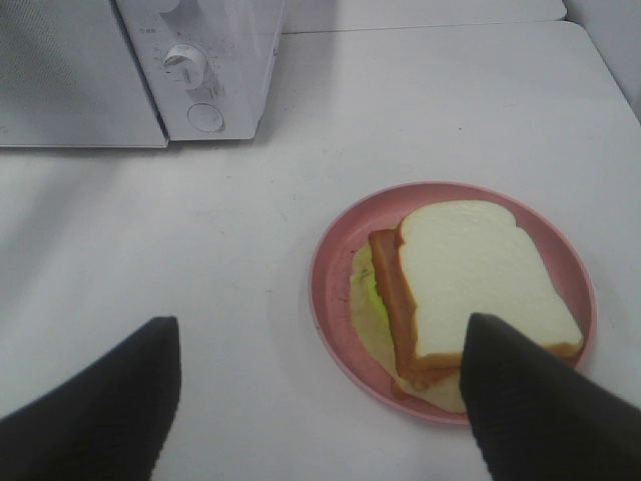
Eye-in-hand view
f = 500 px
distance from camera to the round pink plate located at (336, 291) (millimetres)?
407 mm.
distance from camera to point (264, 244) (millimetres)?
458 mm.
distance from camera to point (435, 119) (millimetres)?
557 mm.
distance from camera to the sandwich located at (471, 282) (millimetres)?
349 mm.
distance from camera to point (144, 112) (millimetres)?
511 mm.
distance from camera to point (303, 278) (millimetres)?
430 mm.
